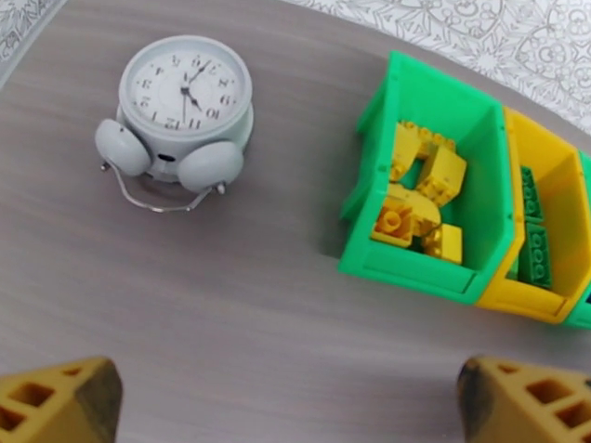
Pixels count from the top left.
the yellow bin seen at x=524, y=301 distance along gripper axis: 14.2 cm.
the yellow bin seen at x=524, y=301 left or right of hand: Right.
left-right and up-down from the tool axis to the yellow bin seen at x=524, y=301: 20.4 cm to the right, 11.8 cm down.
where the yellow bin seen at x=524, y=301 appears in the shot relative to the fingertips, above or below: Above.
